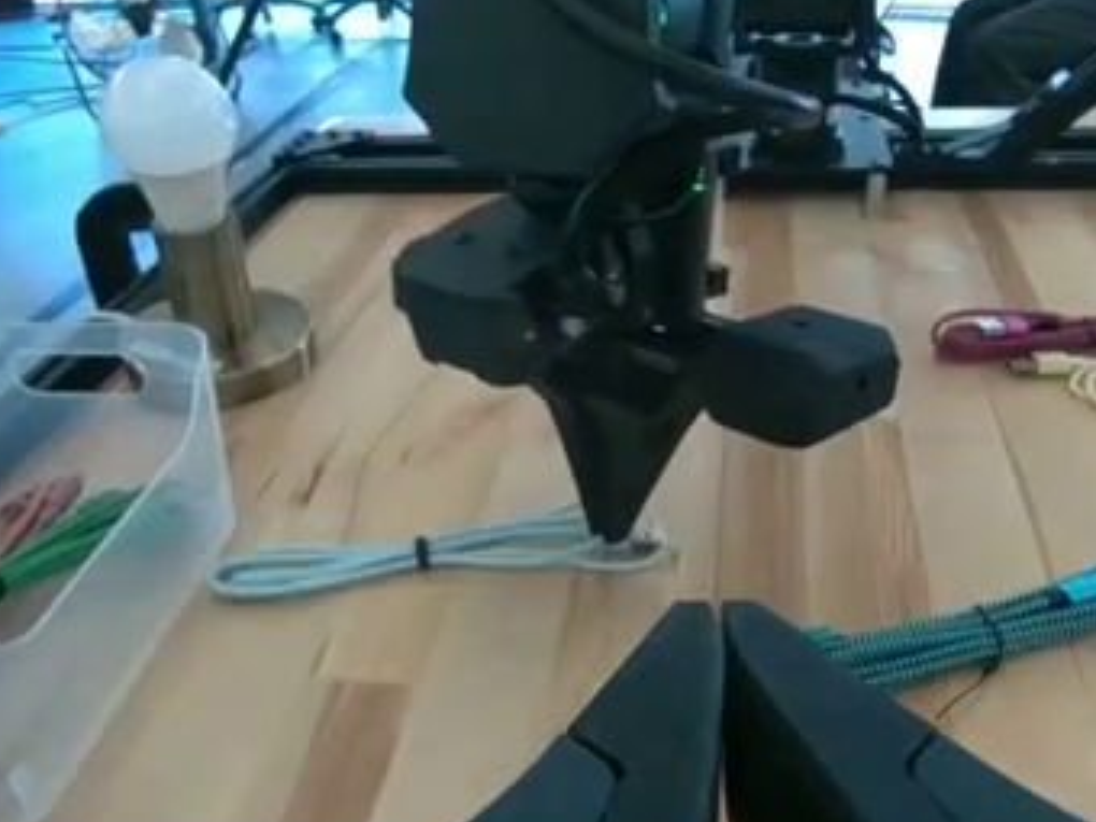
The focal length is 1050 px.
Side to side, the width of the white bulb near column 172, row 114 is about 5.3 centimeters.
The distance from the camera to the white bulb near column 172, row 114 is 46.0 centimeters.
